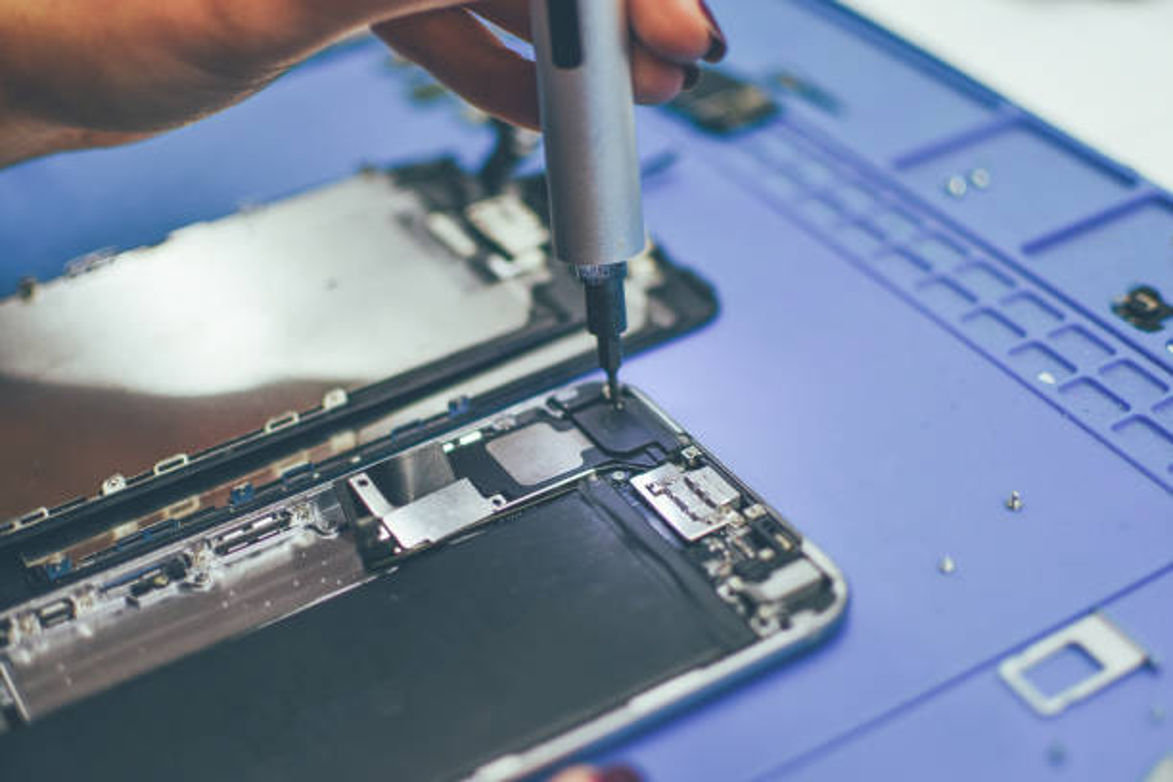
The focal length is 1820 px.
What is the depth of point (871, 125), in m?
0.373
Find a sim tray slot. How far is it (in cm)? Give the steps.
Pixel: (1087, 641)
Edge pixels: (1011, 685), (1135, 643)
Size in pixels = √((1135 - 1011)² + (685 - 643)²) = 131 px
Physical size ≈ 1.9 cm
Distance from the camera = focal length × physical size / size in pixels = 1820 × 1.9 / 131 = 26.4 cm
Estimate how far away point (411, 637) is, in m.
0.266
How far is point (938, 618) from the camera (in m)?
0.270
